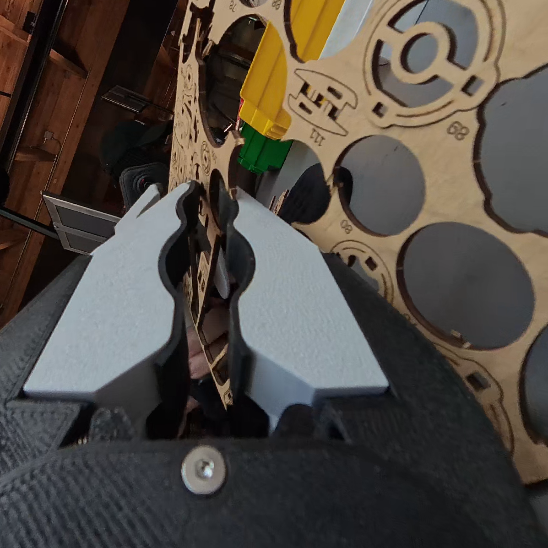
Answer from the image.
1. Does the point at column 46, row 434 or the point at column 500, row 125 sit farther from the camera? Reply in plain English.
For the point at column 46, row 434 versus the point at column 500, row 125, the deeper object is the point at column 500, row 125.
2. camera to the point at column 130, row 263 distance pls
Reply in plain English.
In camera coordinates, the point at column 130, row 263 has a depth of 3.5 inches.
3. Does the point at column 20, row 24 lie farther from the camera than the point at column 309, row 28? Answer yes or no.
yes
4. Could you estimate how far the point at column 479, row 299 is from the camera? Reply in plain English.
Looking through the camera, the point at column 479, row 299 is about 4.5 inches away.
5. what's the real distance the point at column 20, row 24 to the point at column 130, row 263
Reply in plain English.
The distance separating the point at column 20, row 24 and the point at column 130, row 263 is roughly 186.8 inches.
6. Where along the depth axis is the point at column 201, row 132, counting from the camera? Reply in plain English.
As far as I can tell, the point at column 201, row 132 is 5.2 inches from the camera.
